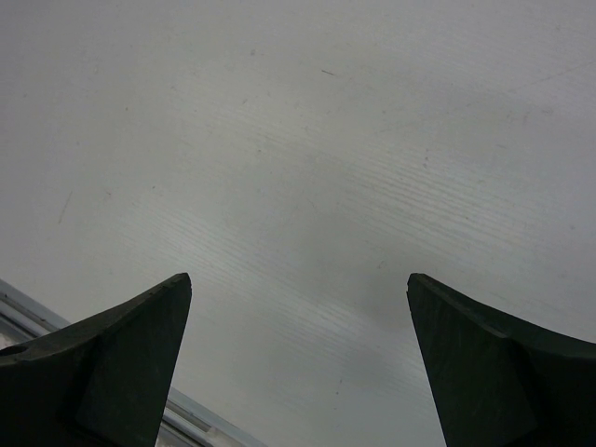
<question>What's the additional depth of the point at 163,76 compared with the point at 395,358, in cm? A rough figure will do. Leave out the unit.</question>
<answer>5</answer>
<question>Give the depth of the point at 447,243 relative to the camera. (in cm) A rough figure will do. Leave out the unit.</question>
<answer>24</answer>
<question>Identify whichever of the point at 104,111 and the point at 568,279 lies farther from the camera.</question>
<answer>point at 104,111</answer>
